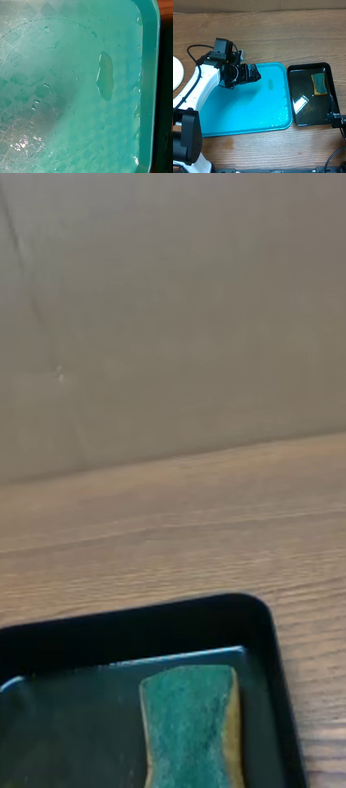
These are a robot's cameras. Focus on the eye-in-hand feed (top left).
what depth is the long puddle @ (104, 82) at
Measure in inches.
8.1in
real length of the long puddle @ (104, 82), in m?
0.060m
